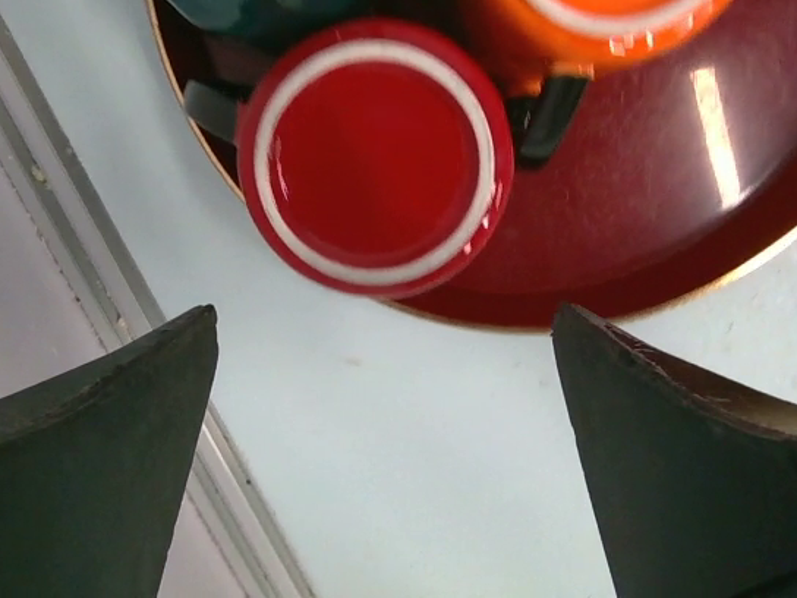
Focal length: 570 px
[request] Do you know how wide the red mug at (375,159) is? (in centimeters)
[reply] 7.9cm
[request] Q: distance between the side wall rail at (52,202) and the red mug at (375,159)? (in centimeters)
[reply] 21.4cm
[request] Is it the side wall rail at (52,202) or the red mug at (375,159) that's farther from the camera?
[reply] The side wall rail
